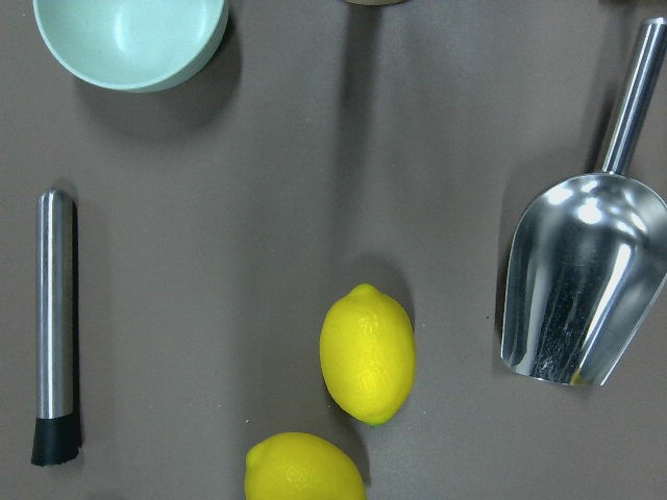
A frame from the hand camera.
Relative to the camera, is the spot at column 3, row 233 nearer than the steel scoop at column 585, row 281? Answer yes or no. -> No
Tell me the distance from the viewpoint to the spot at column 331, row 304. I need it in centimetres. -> 36.1 cm
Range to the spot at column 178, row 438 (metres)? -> 0.375 m
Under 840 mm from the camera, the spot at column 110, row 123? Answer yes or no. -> Yes
